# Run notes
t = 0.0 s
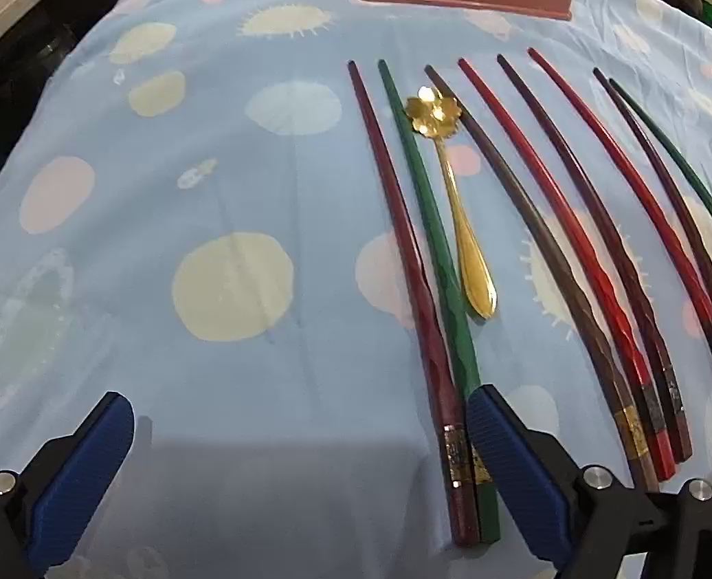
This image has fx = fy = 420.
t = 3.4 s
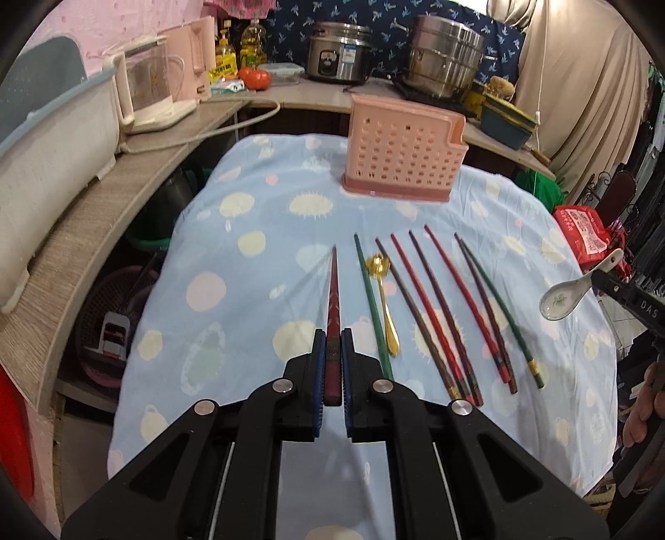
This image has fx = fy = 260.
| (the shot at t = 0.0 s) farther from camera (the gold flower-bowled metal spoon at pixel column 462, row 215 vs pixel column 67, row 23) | pixel column 67, row 23 |
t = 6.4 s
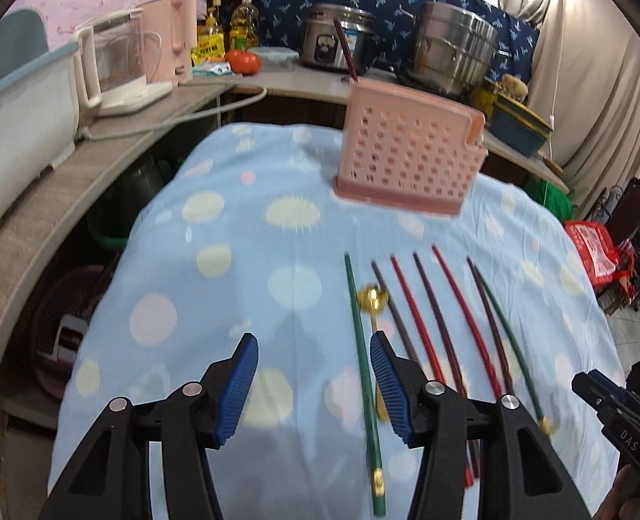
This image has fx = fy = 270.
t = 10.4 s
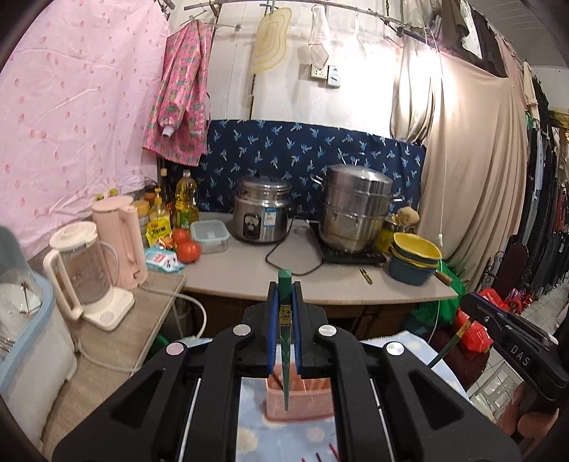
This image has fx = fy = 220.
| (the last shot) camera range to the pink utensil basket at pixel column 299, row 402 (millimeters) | 276 |
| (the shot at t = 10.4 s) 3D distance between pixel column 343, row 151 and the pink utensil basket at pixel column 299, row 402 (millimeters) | 1063 |
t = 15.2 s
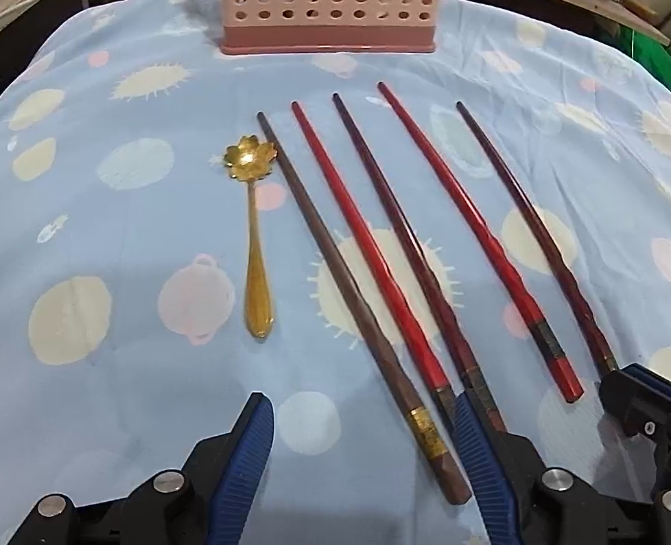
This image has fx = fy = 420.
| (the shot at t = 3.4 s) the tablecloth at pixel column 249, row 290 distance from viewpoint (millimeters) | 259 |
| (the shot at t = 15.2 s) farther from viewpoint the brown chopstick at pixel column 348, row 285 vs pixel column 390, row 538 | brown chopstick at pixel column 348, row 285 |
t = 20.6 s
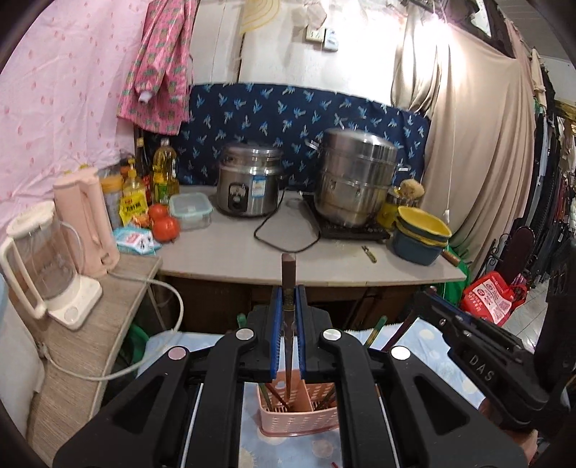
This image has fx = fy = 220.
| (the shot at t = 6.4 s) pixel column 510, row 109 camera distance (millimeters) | 550 |
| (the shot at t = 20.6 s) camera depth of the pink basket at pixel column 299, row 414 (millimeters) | 185 |
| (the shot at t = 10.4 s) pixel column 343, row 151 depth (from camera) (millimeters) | 1042 |
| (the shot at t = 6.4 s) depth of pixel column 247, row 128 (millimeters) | 410 |
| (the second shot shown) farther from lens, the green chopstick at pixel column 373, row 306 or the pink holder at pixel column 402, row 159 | pink holder |
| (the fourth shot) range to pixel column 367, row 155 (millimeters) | 1051 |
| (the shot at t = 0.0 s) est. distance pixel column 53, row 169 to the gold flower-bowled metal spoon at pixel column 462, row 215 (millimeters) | 209 |
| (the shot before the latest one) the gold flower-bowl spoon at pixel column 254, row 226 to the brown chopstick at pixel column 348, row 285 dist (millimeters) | 56 |
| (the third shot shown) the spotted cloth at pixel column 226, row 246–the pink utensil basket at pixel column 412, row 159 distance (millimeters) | 231 |
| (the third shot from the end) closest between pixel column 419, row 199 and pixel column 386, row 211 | pixel column 386, row 211 |
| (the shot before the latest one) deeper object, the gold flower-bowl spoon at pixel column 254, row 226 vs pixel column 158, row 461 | gold flower-bowl spoon at pixel column 254, row 226 |
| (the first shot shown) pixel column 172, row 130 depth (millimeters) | 189 |
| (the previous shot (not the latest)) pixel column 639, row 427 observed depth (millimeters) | 128 |
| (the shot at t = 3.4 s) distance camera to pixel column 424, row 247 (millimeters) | 328 |
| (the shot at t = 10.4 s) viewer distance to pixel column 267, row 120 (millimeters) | 972 |
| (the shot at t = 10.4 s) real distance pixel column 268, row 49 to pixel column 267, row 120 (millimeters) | 373 |
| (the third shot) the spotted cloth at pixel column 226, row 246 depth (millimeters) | 254 |
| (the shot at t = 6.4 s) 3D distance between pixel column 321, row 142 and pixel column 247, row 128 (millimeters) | 135 |
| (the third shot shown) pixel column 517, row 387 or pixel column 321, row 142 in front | pixel column 517, row 387 |
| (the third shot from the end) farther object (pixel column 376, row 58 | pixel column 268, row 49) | pixel column 376, row 58 |
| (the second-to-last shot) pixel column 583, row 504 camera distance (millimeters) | 61 |
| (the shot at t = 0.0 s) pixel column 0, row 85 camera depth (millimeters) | 354 |
